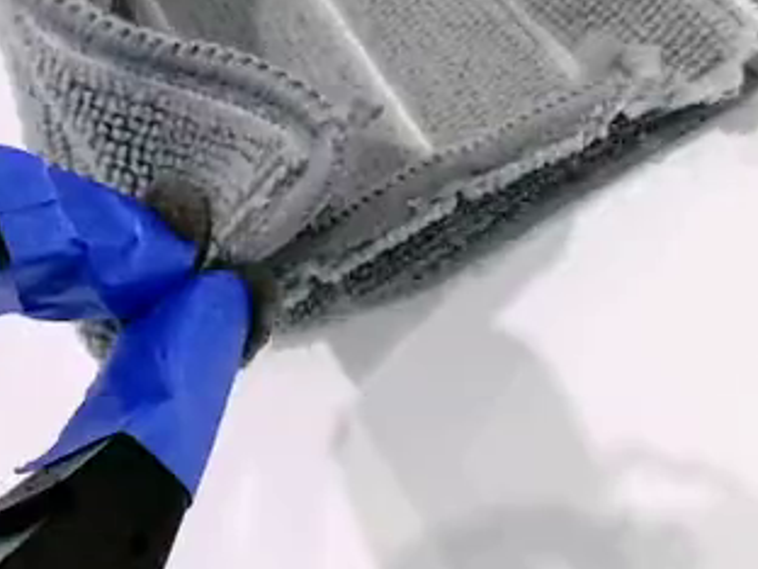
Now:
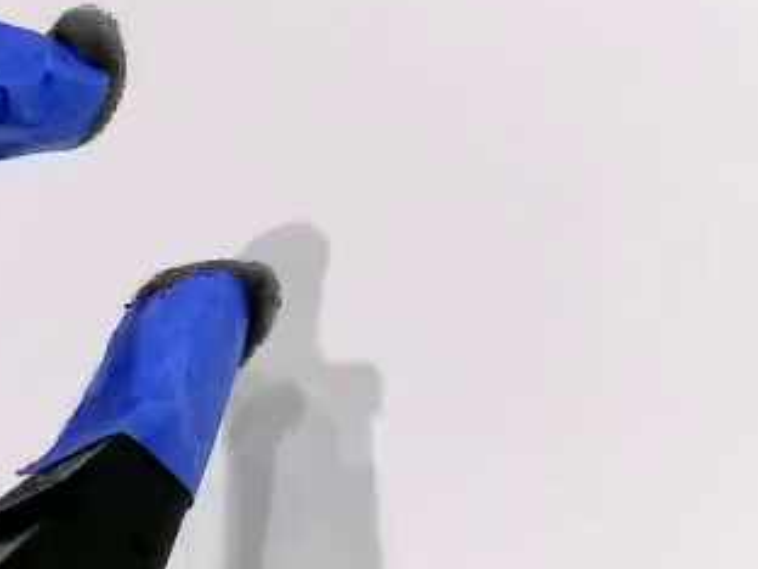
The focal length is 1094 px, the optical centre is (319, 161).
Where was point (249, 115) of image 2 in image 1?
[458, 347]
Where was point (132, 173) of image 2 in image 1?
[356, 419]
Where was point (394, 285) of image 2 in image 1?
[678, 470]
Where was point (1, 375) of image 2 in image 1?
out of view
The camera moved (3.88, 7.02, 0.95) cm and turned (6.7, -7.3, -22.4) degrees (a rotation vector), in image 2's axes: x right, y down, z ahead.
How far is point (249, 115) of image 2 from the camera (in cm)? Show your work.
Match in image 1: (458, 347)
Lens distortion: small
With the camera's turn undone = (458, 347) rotated by (-6.7, 7.3, 22.4) degrees = (494, 553)
Parallax in y = 553 - 115 = 438 px
Pixels from centre = 553 - 161 = 392 px
Depth = (focal length × move down - pixels from centre × move ahead) / parallax = (1094 × 7.02 - 392 × 0.95) / 438 = (7679.88 - 372.4) / 438 = 7307.48 / 438 = 16.7 cm
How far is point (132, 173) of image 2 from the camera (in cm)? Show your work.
Match in image 1: (356, 419)
Lens distortion: small
With the camera's turn undone = (356, 419) rotated by (-6.7, 7.3, 22.4) degrees = (366, 580)
Parallax in y = 580 - 173 = 407 px
Pixels from centre = 580 - 161 = 419 px
Depth = (focal length × move down - pixels from centre × move ahead) / parallax = (1094 × 7.02 - 419 × 0.95) / 407 = (7679.88 - 398.05) / 407 = 7281.83 / 407 = 17.9 cm
